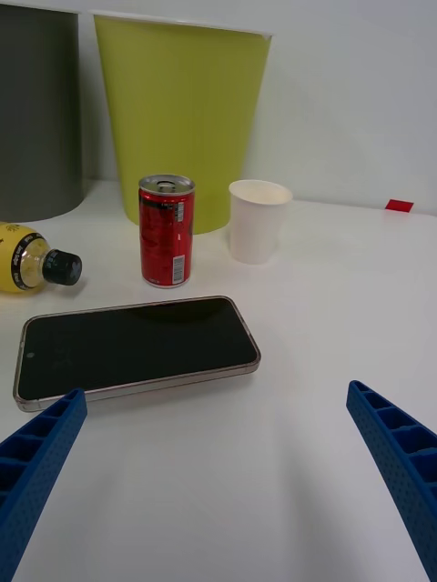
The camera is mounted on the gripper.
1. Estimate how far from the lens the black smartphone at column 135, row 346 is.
254 mm
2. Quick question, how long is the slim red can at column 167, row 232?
111 mm
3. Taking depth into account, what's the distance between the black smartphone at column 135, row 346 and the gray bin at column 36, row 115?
311 mm
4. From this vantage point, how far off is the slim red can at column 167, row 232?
331 mm
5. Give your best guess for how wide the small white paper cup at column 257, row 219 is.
63 mm
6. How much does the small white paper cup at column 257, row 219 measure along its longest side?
100 mm
